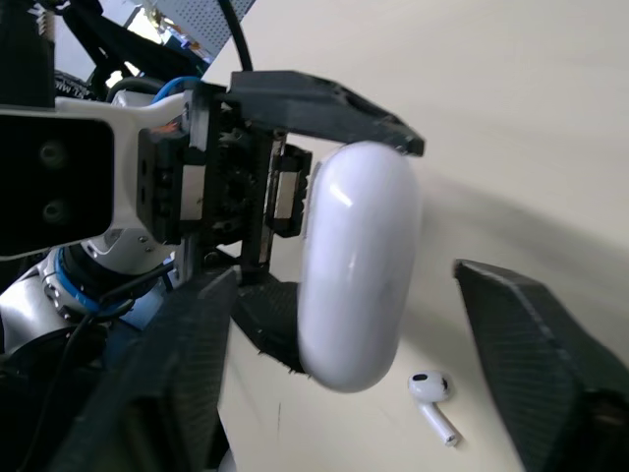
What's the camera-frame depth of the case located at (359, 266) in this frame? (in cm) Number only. 7
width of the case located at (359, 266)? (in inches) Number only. 1
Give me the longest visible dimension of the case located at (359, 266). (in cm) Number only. 5
